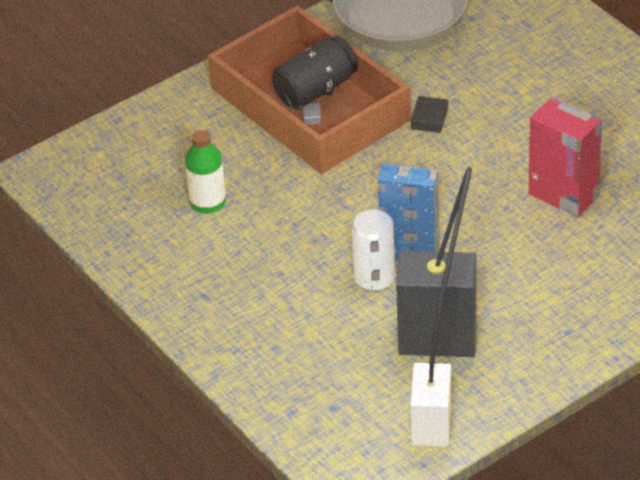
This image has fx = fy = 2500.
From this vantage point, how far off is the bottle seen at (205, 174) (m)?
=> 4.07 metres.
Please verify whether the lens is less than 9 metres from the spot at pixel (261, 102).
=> Yes.
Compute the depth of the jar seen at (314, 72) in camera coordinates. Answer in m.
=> 4.18 metres.
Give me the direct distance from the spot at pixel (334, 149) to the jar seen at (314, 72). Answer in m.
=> 0.13 metres.
